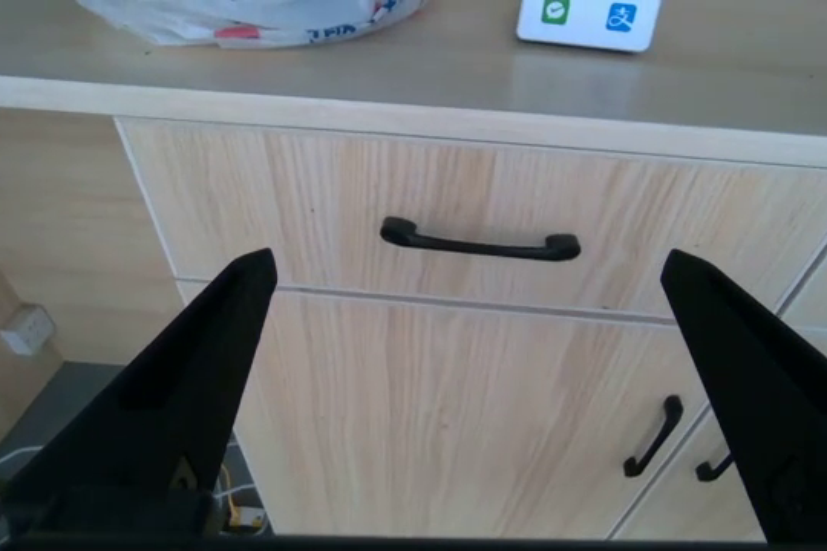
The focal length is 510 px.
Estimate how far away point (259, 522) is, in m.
1.023
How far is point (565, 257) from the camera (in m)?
0.327
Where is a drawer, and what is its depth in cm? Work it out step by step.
Location: (254, 189)
Opposite edges: (149, 198), (815, 248)
Apparent span = √((815 − 149)² + (248 − 198)²) = 668 px
Actual span ≈ 43.4 cm
Depth = focal length × actual span ÷ apparent span = 510 × 43.4 ÷ 668 = 33.1 cm
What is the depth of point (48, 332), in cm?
117.1
